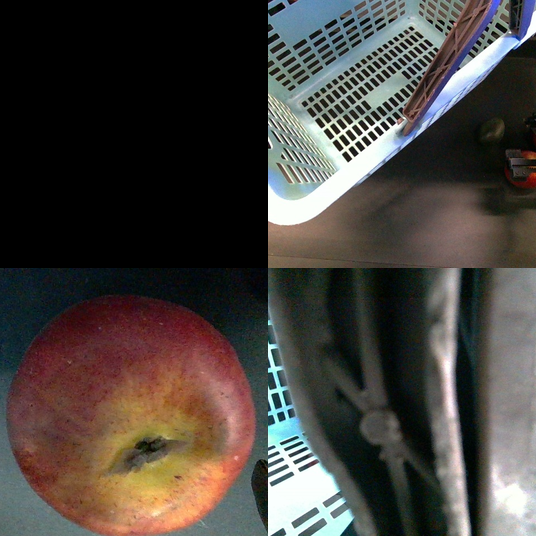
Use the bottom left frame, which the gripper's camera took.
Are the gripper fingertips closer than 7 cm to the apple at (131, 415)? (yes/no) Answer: Yes
